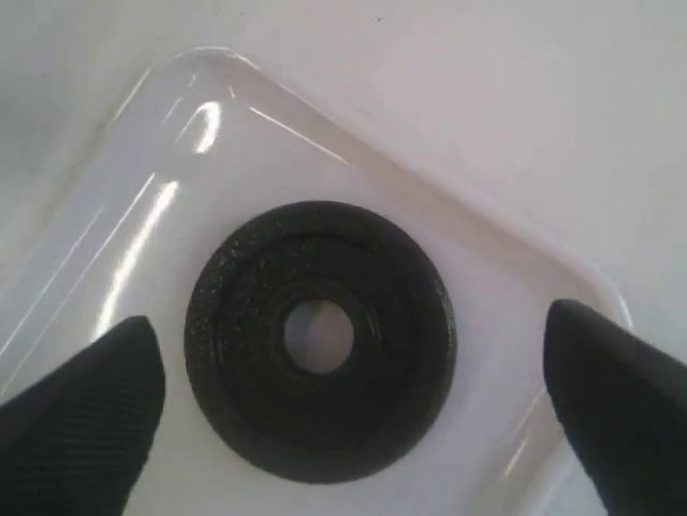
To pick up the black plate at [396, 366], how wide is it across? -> ~92 mm.
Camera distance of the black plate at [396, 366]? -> ~175 mm.
